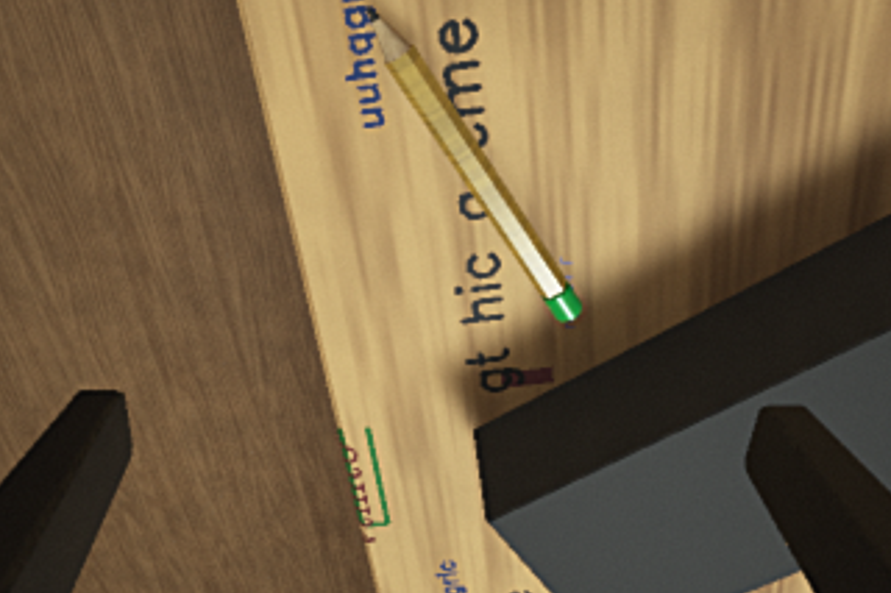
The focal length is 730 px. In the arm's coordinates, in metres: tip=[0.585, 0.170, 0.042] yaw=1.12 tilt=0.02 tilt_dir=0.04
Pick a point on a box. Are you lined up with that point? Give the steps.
Box: at (856, 332)
Spot straight below the gripper: (422, 204)
Gap right in the image ≈ 0.111 m
Gap up in the image ≈ -0.018 m
Image right, in the arm's axes = (cos(yaw), sin(yaw)) = (cos(1.12), sin(1.12)) = (0.436, 0.900)
Image up, in the arm's axes = (-sin(yaw), cos(yaw)) = (-0.900, 0.436)
Move = gap right * image right + gap up * image up = 0.111 * (0.436, 0.900) + (-0.018) * (-0.900, 0.436) = (0.065, 0.092) m
Target = tip + move = (0.585, 0.170) + (0.065, 0.092) = (0.650, 0.262) m
Distance to move = sqrt(0.065^2 + 0.092^2) = 0.113 m
Lined up (within 0.02 m)? 0.113 >= 0.02, so no
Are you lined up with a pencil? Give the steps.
Pencil: at (474, 168)
Spot straight below the gripper: (422, 204)
Gap right in the image ≈ 0.013 m
Gap up in the image ≈ 0.014 m
Image right, in the arm's axes = (cos(yaw), sin(yaw)) = (cos(1.12), sin(1.12)) = (0.436, 0.900)
Image up, in the arm's axes = (-sin(yaw), cos(yaw)) = (-0.900, 0.436)
Move = gap right * image right + gap up * image up = 0.013 * (0.436, 0.900) + 0.014 * (-0.900, 0.436) = (-0.007, 0.018) m
Target = tip + move = (0.585, 0.170) + (-0.007, 0.018) = (0.578, 0.188) m
Distance to move = sqrt((-0.007)^2 + 0.018^2) = 0.019 m
Lined up (within 0.02 m)? 0.019 < 0.02, so yes
